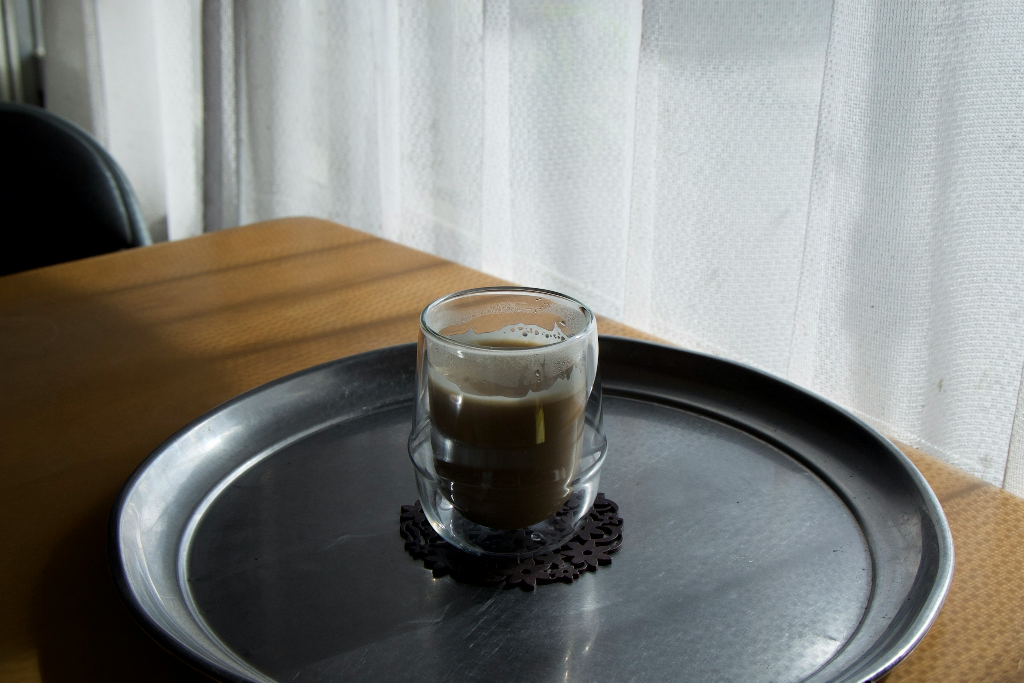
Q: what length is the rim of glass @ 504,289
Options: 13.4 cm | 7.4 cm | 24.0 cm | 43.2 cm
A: 7.4 cm
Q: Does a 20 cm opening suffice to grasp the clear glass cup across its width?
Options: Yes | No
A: Yes
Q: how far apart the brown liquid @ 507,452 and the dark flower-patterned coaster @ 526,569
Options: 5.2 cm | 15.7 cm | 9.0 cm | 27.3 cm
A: 5.2 cm
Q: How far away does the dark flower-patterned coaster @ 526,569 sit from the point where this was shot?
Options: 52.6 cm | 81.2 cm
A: 52.6 cm
